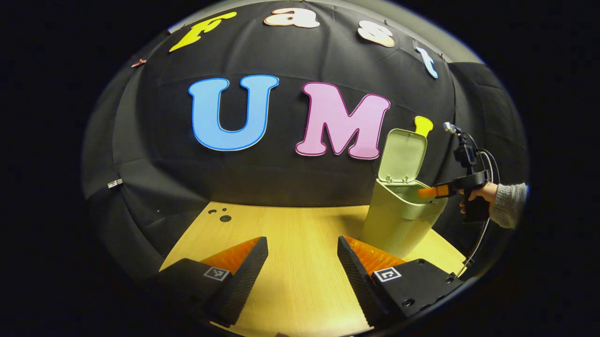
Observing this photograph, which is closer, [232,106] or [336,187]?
[232,106]

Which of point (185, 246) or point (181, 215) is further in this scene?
point (181, 215)

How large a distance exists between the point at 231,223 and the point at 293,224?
0.273 meters

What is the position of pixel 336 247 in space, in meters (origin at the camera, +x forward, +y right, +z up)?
(0.471, 0.131, -0.309)

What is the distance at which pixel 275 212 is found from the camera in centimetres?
68.5

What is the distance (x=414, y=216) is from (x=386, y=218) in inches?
3.35

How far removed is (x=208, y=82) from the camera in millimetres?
353

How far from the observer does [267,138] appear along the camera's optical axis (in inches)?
19.74

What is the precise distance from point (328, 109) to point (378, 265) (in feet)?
1.679

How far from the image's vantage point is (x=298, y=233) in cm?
54.9

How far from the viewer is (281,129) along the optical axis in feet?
1.620

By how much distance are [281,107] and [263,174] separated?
0.966 feet

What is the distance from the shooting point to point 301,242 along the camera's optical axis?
0.501 meters

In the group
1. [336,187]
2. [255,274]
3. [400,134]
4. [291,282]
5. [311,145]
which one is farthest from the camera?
[336,187]

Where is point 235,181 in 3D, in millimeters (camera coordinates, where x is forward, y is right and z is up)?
(572, -266, -44)

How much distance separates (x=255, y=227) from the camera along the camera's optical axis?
22.30 inches

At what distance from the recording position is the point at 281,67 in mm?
380
